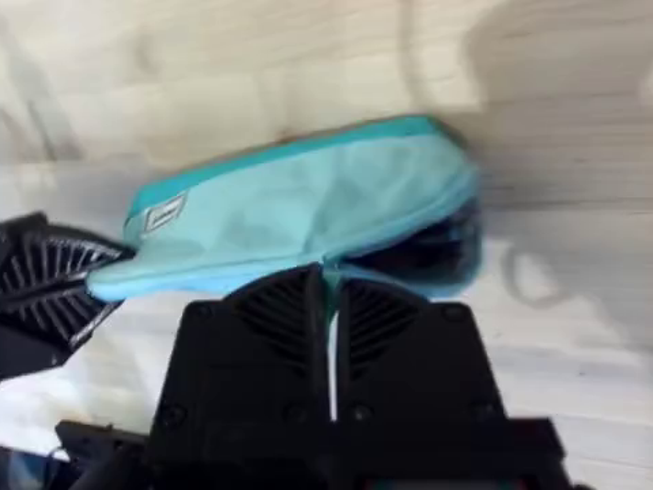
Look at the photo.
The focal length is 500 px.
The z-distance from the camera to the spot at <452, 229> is 23.9 cm.
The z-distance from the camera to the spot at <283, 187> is 25.3 cm.
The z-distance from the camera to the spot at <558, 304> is 29.4 cm.
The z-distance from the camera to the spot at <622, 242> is 26.6 cm.
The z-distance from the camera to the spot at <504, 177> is 27.1 cm.
